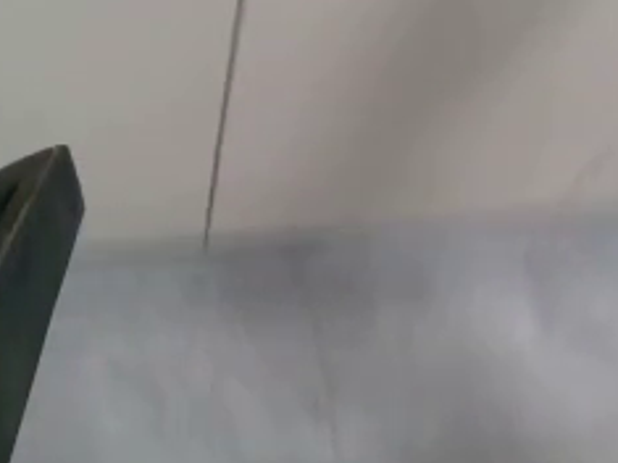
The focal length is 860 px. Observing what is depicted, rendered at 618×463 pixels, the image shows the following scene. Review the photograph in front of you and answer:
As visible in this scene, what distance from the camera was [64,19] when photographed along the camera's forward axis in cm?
56.8

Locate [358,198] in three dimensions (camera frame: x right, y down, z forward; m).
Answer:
(0.051, -0.033, 0.858)

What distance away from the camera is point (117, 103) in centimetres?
65.4

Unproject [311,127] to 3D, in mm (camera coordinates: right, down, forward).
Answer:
(3, -89, 732)

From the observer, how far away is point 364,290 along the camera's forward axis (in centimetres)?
99.0

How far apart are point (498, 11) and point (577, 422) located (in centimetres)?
52.2

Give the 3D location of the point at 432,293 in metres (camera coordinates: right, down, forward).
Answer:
(0.146, 0.072, 1.005)

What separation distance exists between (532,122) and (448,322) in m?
0.291

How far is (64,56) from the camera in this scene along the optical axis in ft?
1.969

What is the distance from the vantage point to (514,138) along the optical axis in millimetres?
813

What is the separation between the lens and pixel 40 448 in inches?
33.26

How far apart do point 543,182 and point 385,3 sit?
0.360 metres

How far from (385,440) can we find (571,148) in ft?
1.180

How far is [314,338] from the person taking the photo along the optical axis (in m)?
0.952

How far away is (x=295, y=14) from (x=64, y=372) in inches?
18.48

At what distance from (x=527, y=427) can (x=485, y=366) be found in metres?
0.080

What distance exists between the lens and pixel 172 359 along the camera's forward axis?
91.1cm

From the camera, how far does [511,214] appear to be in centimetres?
95.3
